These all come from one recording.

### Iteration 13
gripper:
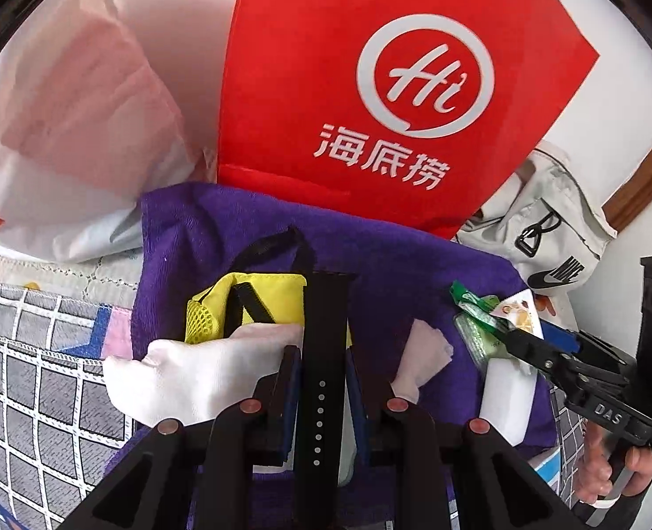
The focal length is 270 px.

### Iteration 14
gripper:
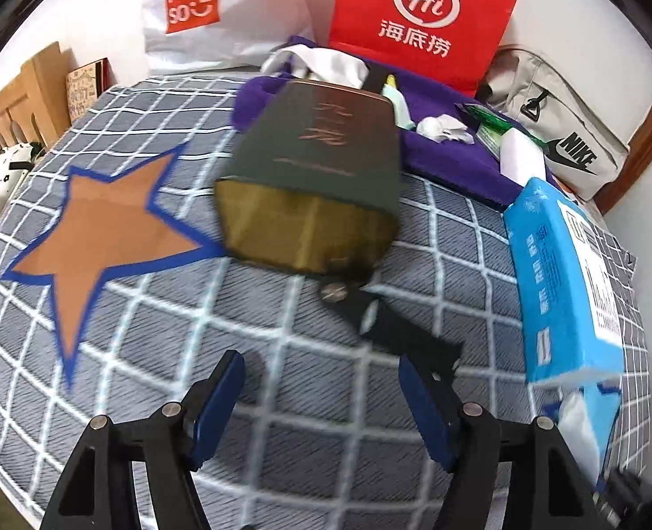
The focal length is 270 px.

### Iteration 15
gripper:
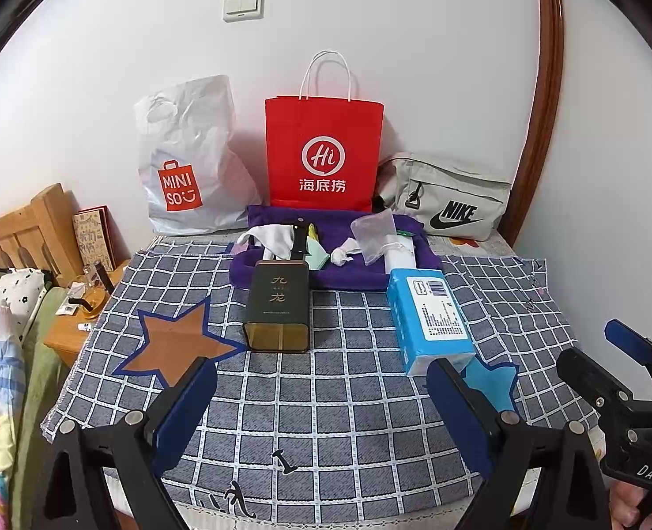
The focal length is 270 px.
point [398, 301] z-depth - 0.36 metres
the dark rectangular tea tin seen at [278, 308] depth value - 0.32 metres
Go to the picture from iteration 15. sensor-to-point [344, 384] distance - 0.31 metres
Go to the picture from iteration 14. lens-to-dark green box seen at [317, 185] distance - 0.10 metres
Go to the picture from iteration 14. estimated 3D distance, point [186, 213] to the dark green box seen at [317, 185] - 0.10 metres
